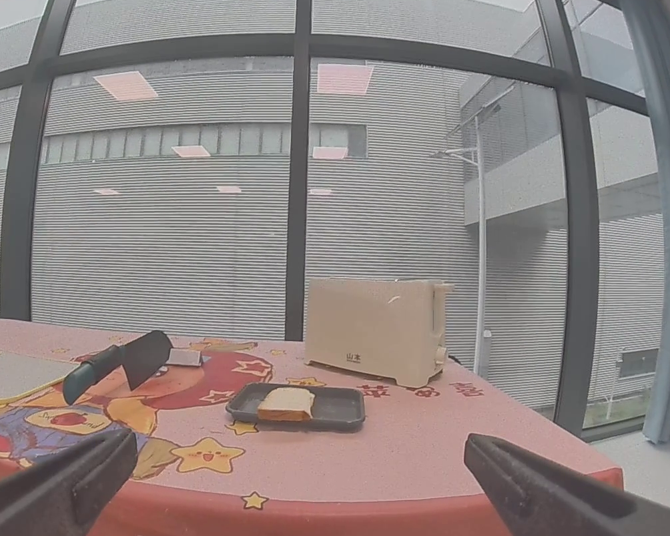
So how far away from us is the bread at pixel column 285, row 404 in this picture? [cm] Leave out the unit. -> 36.6
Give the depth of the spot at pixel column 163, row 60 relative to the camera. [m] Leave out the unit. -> 1.488
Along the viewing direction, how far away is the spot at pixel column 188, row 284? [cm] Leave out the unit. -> 156.1
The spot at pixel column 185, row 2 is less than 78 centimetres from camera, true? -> No.
